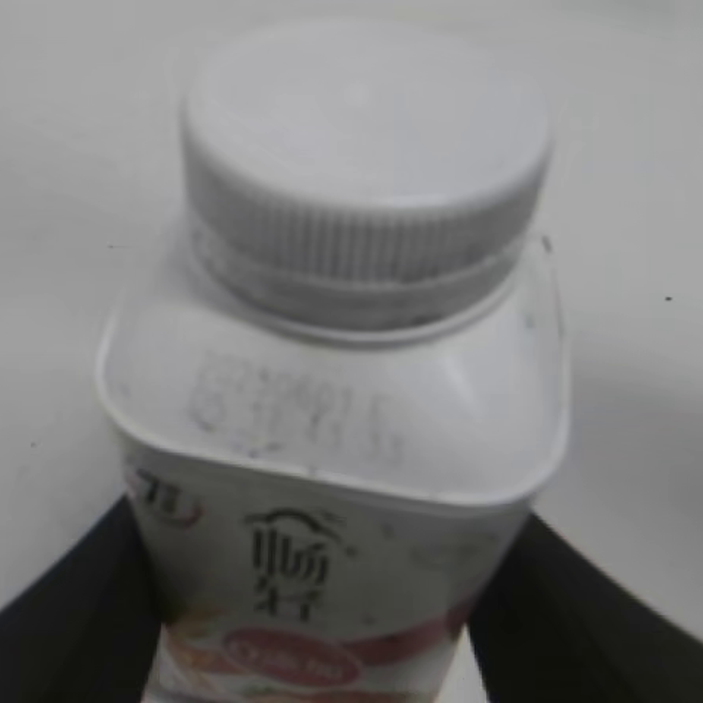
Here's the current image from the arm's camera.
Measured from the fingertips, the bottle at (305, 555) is 43 mm away.
